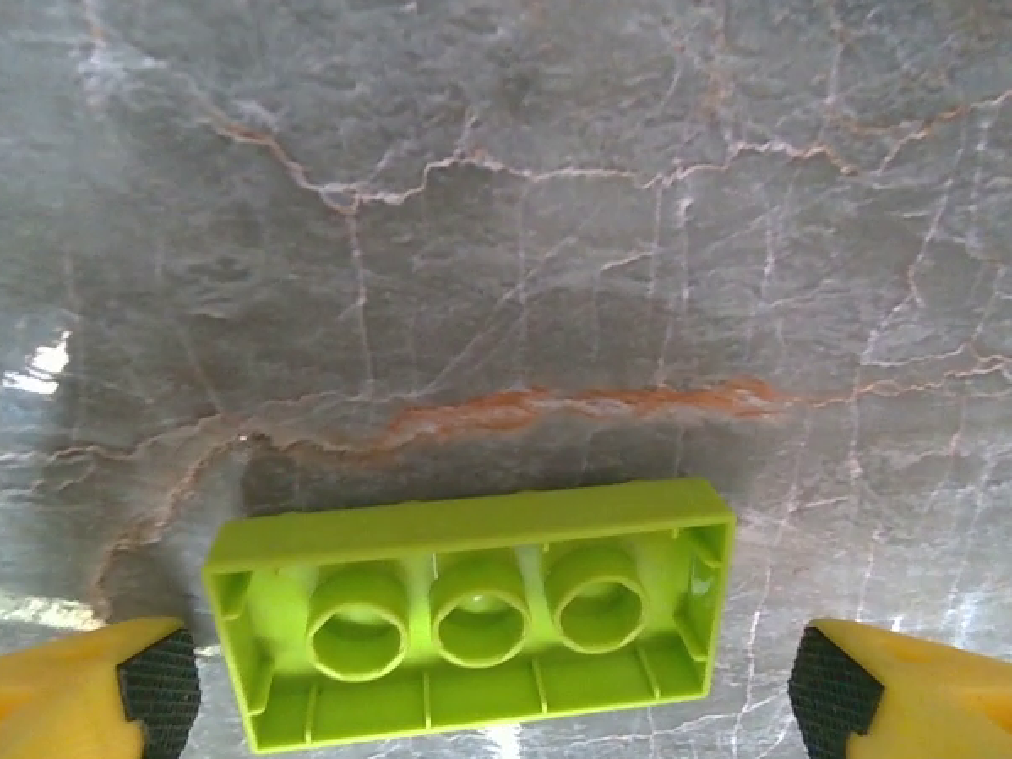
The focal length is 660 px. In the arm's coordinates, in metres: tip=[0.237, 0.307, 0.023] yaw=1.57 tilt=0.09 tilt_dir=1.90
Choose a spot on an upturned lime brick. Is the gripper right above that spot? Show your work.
Upturned lime brick: at (472, 614)
Spot straight below the gripper: (494, 648)
Offset right in the picture: about -0.003 m
Offset up in the picture: about 0.007 m
Picture right, in the arm's axes = (cos(yaw), sin(yaw)) = (cos(1.57), sin(1.57)) = (0.001, 1.000)
Picture up, in the arm's axes = (-sin(yaw), cos(yaw)) = (-1.000, 0.001)
Move = offset right * picture right + offset up * picture up = -0.003 * (0.001, 1.000) + 0.007 * (-1.000, 0.001) = (-0.007, -0.003) m
Goal = tip + move = (0.237, 0.307) + (-0.007, -0.003) = (0.230, 0.304) m
Length of the move = sqrt((-0.007)^2 + (-0.003)^2) = 0.008 m
Lined up (within 0.02 m)? 0.008 < 0.02, so yes
